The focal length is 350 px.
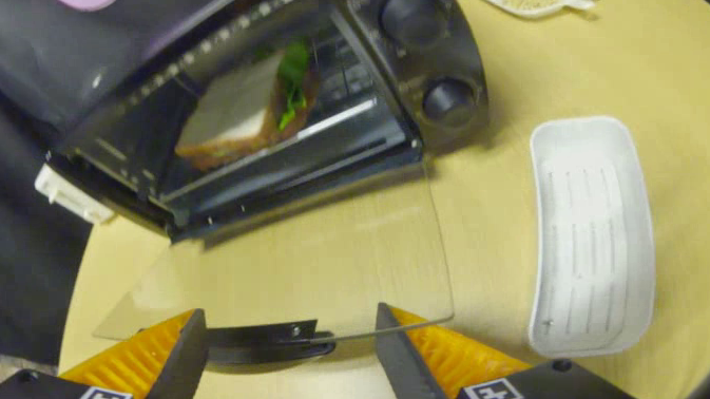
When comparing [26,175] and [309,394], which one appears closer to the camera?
[309,394]

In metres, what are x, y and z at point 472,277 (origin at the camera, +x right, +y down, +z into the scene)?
(0.079, 0.059, 0.216)

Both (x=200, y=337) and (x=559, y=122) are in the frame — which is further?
(x=559, y=122)

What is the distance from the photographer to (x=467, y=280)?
0.217 meters

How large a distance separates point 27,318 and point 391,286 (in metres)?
1.016

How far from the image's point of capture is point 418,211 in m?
0.257

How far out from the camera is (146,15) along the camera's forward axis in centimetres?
49.4

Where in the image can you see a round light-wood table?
(685, 91)

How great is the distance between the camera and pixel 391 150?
0.252 metres

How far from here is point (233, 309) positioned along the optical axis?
27.2cm

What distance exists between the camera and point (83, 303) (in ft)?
1.306

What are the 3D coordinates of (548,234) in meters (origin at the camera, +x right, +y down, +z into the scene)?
(0.129, 0.028, 0.204)

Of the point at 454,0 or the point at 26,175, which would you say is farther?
the point at 26,175

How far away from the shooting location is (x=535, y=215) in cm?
21.7

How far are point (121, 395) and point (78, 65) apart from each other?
0.847m

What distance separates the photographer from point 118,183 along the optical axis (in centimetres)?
23.9

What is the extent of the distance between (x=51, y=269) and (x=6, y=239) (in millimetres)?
167

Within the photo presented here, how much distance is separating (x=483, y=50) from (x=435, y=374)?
1.112 ft
